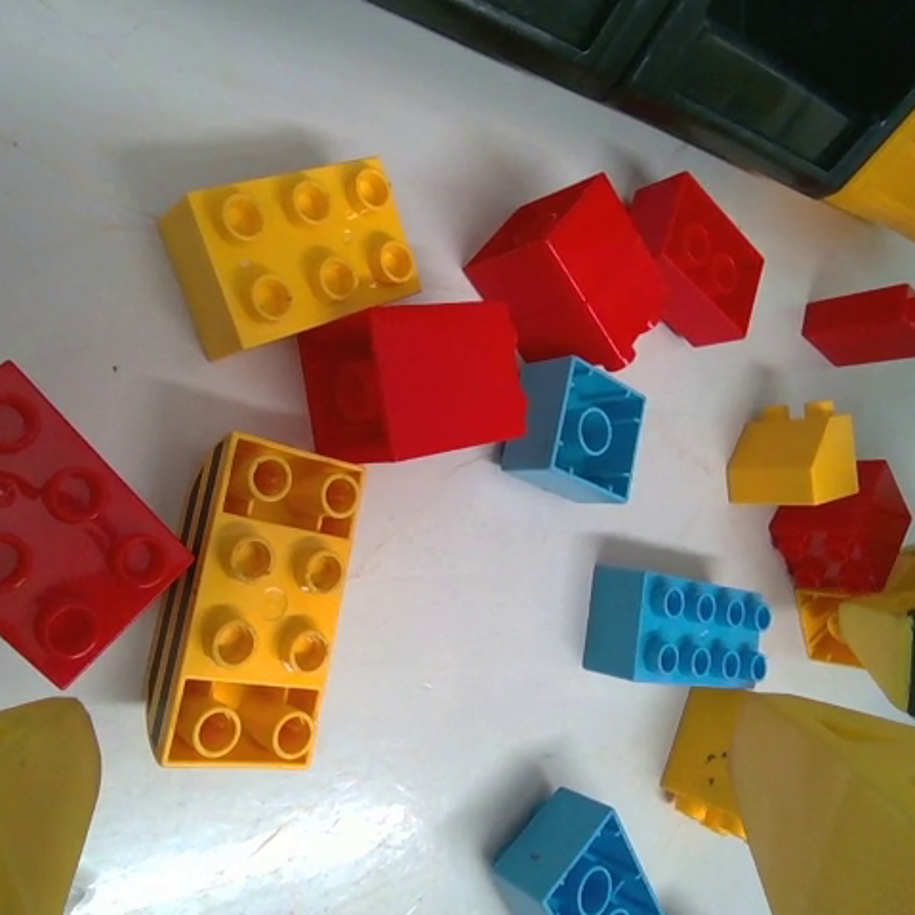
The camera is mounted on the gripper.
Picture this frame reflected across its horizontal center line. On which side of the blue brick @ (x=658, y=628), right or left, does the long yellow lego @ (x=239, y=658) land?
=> left
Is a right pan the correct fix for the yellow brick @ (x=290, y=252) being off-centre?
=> no
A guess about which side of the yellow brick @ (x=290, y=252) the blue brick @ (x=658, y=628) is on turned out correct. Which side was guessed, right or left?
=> right
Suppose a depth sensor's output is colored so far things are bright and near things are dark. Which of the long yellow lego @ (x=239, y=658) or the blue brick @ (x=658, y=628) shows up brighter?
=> the blue brick
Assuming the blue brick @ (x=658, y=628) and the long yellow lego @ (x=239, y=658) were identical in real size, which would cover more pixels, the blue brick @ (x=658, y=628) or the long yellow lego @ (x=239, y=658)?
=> the long yellow lego
